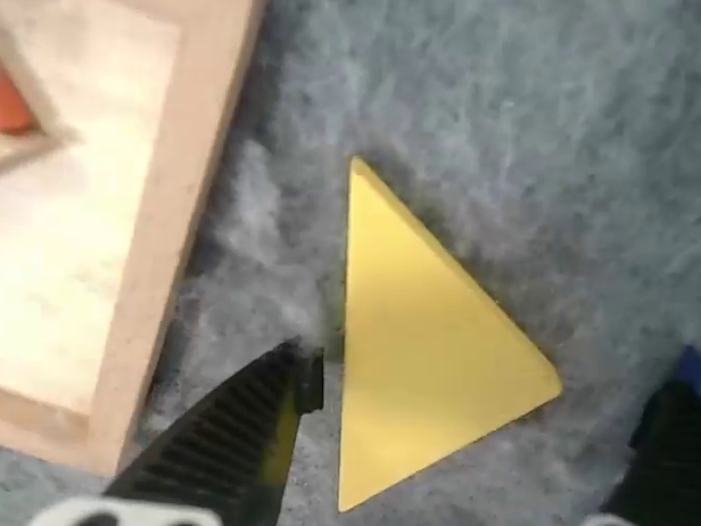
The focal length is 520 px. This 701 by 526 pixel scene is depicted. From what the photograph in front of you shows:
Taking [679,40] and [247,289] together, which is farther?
[247,289]

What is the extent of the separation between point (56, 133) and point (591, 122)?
0.100m

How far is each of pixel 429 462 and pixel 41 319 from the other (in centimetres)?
9.8

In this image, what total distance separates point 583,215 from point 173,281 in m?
0.084

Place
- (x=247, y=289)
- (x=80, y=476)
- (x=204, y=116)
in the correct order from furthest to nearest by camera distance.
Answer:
(x=80, y=476)
(x=247, y=289)
(x=204, y=116)

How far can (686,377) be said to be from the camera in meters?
0.116

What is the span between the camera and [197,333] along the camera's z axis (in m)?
0.121

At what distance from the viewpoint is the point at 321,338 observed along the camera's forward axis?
121 millimetres

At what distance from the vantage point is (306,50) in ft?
0.300

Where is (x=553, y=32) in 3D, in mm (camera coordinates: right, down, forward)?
(35, -39, 89)

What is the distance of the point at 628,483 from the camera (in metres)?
0.081

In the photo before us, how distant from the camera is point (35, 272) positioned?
11.2cm

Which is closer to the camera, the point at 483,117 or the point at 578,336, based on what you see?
the point at 483,117

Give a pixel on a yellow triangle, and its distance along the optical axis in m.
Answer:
[420, 345], 0.115 m

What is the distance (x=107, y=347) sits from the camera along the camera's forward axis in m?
0.113

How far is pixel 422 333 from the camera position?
0.114m

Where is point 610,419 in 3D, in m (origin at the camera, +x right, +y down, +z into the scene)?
(0.064, 0.039, 0.130)
